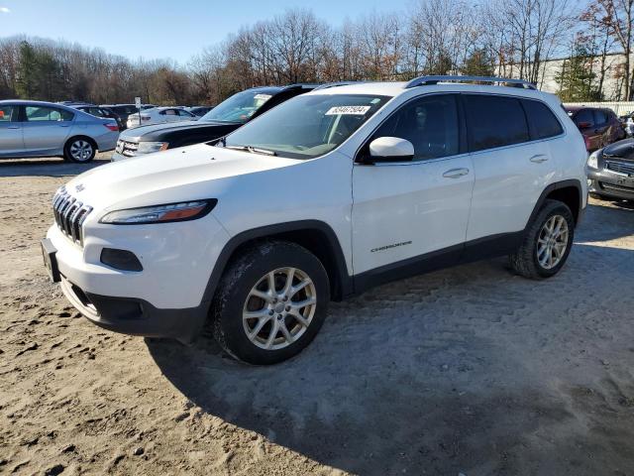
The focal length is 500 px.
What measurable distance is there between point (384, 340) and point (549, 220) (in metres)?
2.23

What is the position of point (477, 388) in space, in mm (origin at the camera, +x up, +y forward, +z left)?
(-903, 2988, -969)

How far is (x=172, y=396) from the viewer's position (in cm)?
288

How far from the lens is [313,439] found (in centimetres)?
254

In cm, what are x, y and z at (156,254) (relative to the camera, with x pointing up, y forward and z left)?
(-8, 257, 83)

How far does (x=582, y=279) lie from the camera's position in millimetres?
4863

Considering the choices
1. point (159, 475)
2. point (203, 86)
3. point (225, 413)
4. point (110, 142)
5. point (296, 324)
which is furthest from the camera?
point (203, 86)

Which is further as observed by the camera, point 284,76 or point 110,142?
point 284,76

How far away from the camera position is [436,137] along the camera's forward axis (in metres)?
3.79

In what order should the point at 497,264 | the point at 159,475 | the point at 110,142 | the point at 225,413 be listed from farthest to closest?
the point at 110,142 > the point at 497,264 > the point at 225,413 > the point at 159,475

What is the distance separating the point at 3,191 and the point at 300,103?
7.03 metres

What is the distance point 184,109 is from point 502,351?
22.3m

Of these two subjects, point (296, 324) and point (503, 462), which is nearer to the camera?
point (503, 462)

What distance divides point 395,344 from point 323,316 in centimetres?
60

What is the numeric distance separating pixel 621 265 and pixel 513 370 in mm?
2974

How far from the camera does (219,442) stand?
8.21ft

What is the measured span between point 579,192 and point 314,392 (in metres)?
3.54

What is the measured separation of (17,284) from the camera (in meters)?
4.39

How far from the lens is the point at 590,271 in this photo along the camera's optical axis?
5.10 meters

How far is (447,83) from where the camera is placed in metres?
3.97

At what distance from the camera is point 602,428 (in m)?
2.65

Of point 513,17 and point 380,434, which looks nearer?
point 380,434

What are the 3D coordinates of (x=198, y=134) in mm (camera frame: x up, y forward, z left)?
(1463, 7016, 1673)
